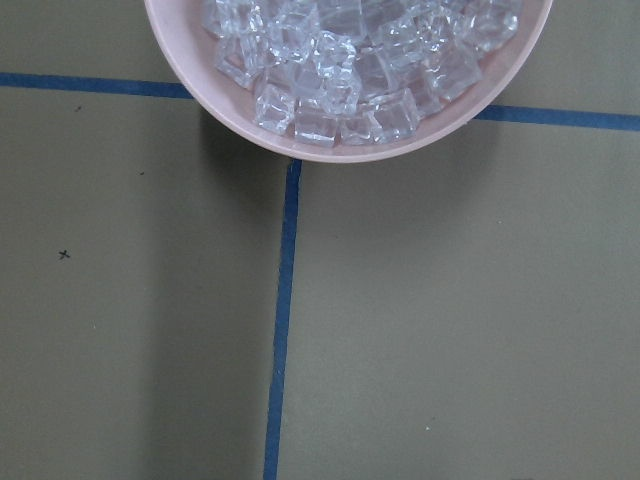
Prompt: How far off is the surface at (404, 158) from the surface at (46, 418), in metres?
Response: 0.342 metres

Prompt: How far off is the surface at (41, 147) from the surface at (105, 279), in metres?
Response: 0.109 metres

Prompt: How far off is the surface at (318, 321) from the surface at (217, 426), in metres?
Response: 0.114 metres

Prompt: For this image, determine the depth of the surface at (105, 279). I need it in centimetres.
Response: 35.1 centimetres

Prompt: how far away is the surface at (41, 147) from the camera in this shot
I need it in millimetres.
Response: 345 millimetres

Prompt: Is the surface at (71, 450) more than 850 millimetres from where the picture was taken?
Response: No

